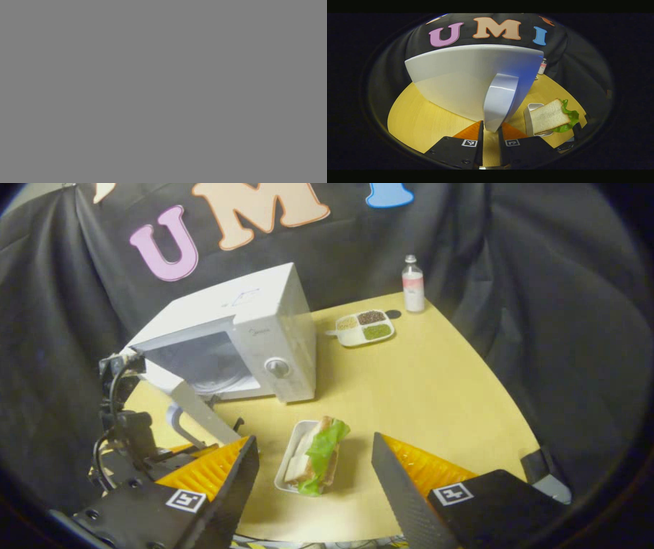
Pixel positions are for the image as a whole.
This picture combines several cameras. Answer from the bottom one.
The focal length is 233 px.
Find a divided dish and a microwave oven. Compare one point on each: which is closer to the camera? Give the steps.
Divided dish: at (364, 329), depth: about 61.6 cm
Microwave oven: at (252, 332), depth: about 36.8 cm
Comparison: 36.8 < 61.6
Closer to the camera: microwave oven
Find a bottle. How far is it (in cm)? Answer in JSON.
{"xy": [413, 285], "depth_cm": 56.1}
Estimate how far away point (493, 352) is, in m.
0.781
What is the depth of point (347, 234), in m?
0.611
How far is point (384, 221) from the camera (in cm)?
57.5
